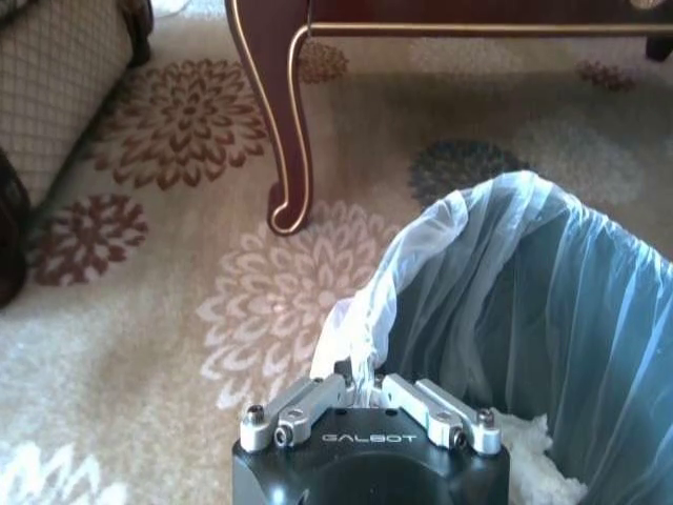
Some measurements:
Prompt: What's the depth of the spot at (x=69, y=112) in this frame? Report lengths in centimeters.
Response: 78.1 cm, roughly.

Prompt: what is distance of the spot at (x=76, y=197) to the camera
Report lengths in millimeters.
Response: I'd estimate 771 mm.

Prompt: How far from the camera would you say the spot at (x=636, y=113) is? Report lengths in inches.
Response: Its depth is about 44.1 in.

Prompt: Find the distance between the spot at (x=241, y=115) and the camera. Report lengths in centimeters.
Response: Around 99.4 cm.

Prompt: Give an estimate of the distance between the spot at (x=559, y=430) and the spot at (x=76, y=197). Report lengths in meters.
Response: Around 0.943 m.

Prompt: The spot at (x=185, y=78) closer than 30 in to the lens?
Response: no

